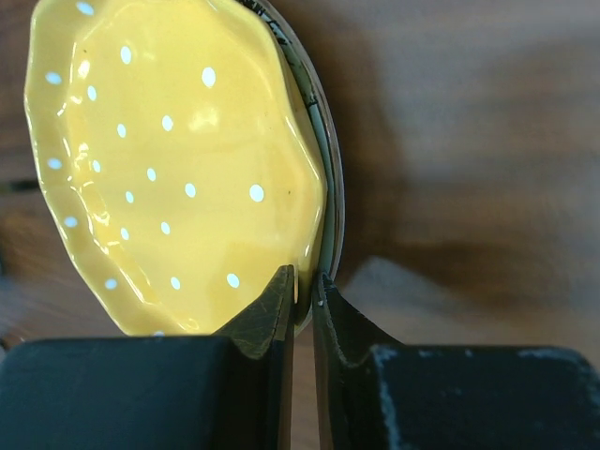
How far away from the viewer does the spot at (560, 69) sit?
11.4 cm.
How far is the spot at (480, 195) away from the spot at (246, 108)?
9.3 cm.
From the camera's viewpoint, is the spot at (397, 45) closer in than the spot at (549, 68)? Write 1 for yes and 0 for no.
0
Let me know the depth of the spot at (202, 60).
14.2 cm.
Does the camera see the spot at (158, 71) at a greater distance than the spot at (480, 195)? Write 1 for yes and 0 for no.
1
